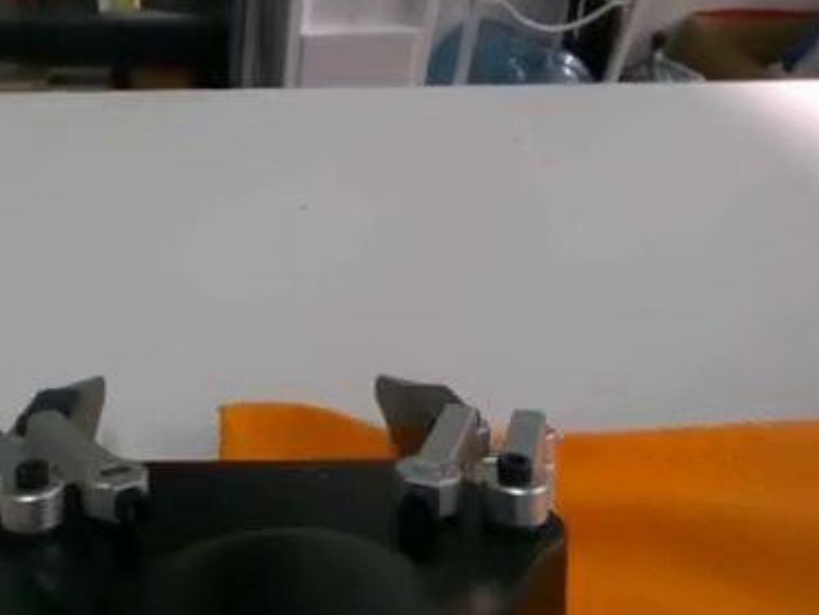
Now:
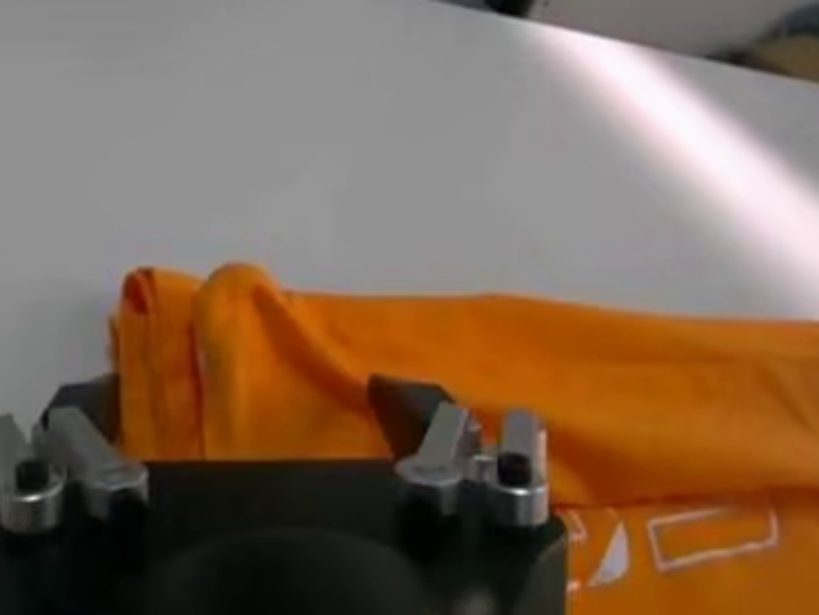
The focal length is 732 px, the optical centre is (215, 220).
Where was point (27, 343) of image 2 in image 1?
out of view
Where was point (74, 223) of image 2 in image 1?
out of view
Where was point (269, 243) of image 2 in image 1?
out of view
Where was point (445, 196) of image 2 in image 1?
out of view
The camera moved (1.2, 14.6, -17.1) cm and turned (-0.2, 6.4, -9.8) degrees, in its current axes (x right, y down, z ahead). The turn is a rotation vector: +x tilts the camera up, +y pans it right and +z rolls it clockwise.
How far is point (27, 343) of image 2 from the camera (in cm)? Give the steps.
Same point in image 1: out of view, so can't triangulate
Depth: about 23.7 cm
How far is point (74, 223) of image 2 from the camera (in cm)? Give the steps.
Same point in image 1: out of view, so can't triangulate
Depth: about 29.1 cm
